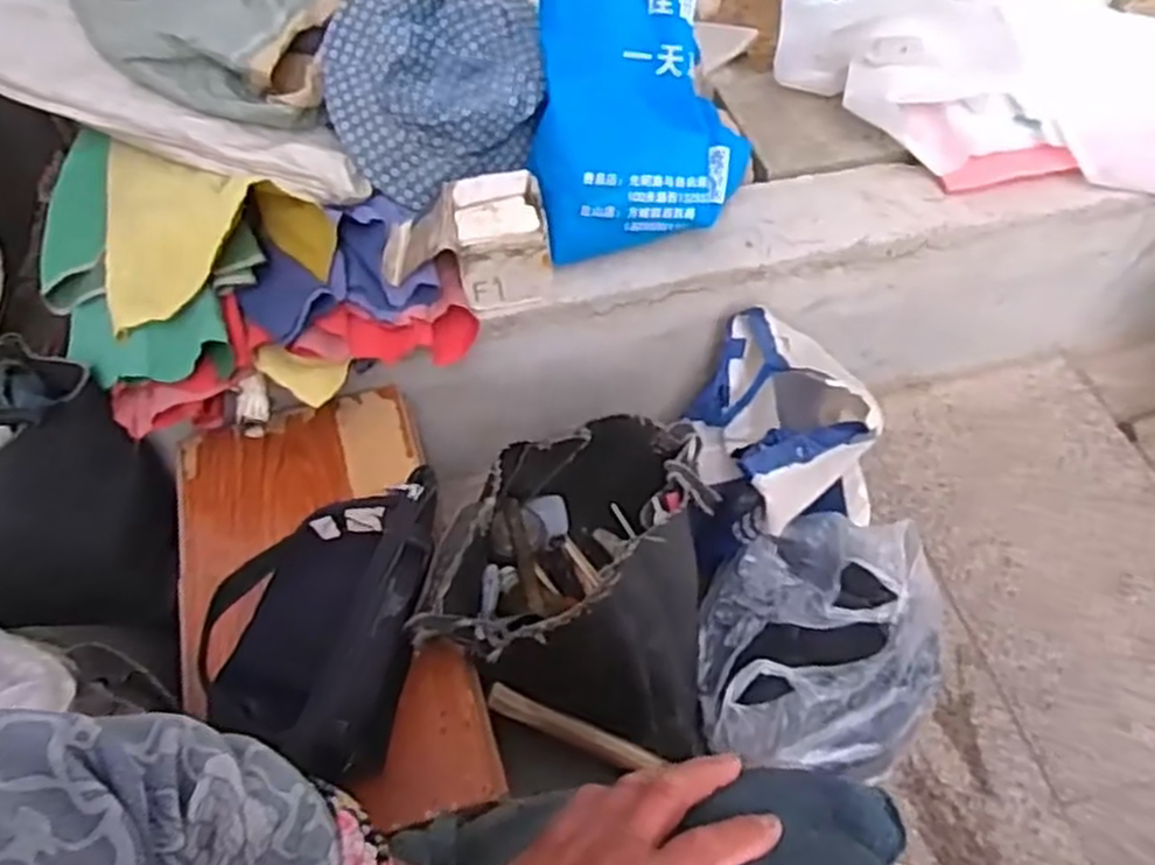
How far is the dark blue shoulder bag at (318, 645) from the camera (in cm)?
77.3
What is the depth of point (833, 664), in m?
0.79
